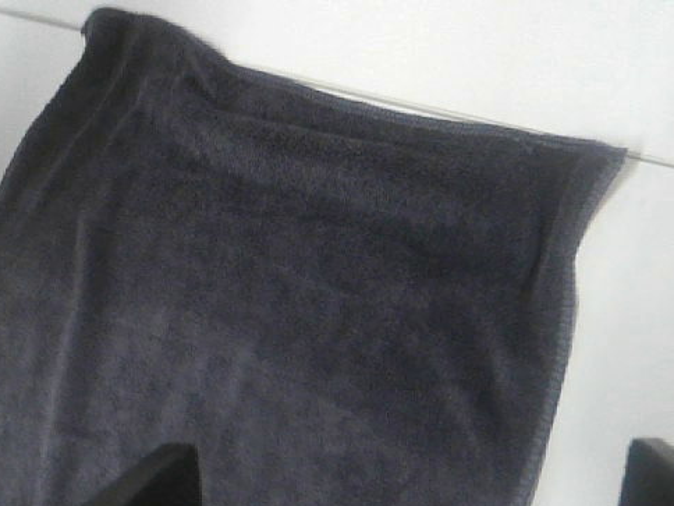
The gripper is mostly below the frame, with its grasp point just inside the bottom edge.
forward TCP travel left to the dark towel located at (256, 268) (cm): 22.6
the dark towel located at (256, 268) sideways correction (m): left 0.069
